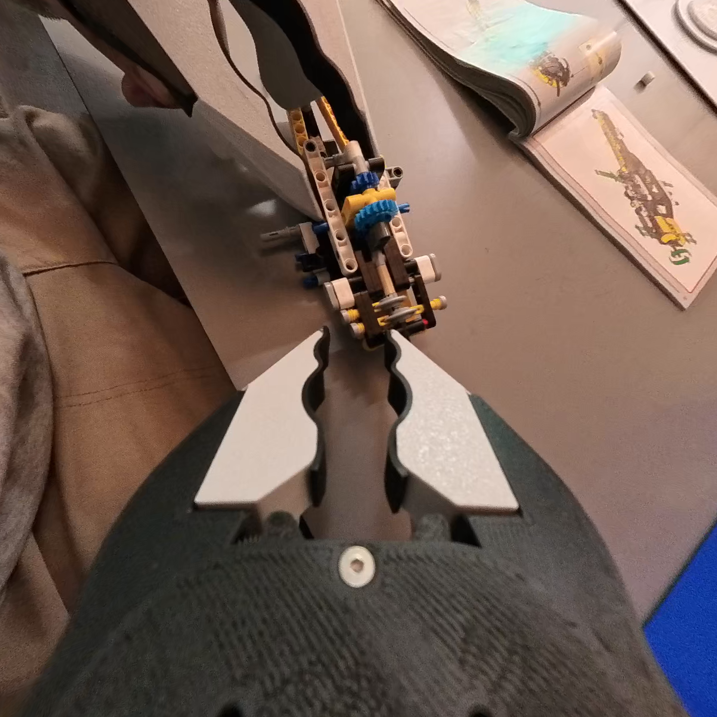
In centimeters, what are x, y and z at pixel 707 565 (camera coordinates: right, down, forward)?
(20.8, 12.3, 17.9)

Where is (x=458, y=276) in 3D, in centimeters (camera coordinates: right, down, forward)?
(6.9, -5.7, 21.0)

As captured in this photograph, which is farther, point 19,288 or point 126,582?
point 19,288

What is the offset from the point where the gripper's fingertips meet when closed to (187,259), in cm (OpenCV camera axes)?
(-10.2, -4.4, 2.6)

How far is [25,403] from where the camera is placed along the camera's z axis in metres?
0.157

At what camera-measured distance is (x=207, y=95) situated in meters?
0.110

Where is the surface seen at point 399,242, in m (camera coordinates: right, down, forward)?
(0.022, -0.062, 0.161)

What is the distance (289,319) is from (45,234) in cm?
16.8

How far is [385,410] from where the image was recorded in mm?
179

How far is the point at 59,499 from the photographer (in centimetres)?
16.5

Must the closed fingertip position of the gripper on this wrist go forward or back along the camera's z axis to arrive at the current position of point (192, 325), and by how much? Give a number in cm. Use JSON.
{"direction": "forward", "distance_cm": 6.3}

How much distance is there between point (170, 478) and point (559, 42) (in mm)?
390

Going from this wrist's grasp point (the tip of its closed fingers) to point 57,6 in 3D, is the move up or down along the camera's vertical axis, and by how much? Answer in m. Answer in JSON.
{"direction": "up", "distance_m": 0.144}

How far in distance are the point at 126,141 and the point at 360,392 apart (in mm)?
215

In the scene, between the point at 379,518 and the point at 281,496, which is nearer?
the point at 281,496

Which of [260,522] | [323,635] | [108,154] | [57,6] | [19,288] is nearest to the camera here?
[323,635]

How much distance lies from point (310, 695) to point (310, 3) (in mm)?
202

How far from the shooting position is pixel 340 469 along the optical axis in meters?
0.167

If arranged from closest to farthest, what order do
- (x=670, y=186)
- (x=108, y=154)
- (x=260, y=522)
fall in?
(x=260, y=522) < (x=108, y=154) < (x=670, y=186)

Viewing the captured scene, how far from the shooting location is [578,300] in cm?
22.3

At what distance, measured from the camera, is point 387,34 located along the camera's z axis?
250 mm

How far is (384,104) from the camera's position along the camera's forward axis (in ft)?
0.764

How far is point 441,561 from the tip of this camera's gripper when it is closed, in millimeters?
114

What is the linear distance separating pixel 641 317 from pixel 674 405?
67mm

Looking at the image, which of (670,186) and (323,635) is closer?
(323,635)

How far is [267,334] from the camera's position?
0.582 feet

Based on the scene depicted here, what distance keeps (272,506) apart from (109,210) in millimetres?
277
